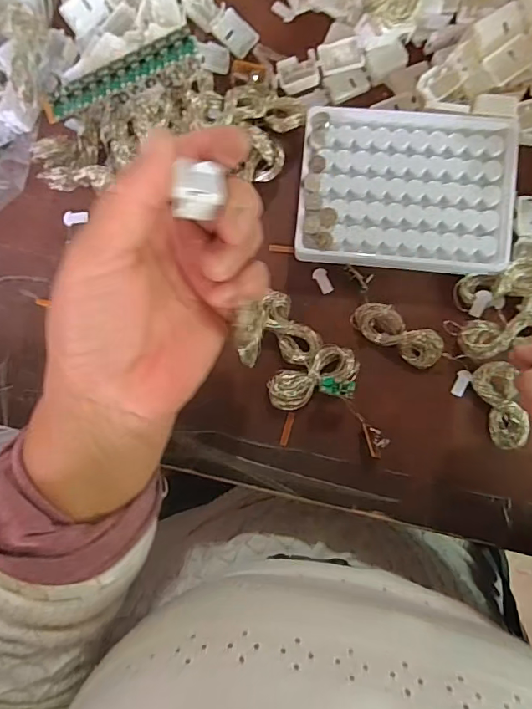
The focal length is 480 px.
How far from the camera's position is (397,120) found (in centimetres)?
30.2

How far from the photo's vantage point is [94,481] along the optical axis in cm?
21.4

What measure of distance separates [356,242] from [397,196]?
1.52 inches

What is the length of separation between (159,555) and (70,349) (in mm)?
249

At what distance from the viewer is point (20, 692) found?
0.752 ft

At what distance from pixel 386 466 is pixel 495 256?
148mm

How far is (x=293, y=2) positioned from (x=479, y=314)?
241mm

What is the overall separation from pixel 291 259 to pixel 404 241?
73 millimetres

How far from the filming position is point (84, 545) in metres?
0.21

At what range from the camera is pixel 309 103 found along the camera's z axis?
326 millimetres

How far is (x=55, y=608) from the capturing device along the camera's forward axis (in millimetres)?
221

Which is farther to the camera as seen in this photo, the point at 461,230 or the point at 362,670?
the point at 461,230

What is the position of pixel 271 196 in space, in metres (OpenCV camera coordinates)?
(0.004, -0.108, 0.324)

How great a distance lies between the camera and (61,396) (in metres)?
0.20

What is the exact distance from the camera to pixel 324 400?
1.016 feet

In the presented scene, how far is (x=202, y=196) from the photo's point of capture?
19.0cm

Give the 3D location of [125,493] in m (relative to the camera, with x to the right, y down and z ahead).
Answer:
(-0.066, 0.066, 0.224)

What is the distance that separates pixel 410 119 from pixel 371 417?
7.53 inches

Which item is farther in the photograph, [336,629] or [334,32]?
[334,32]

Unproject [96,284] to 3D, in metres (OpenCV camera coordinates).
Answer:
(-0.064, -0.026, 0.178)
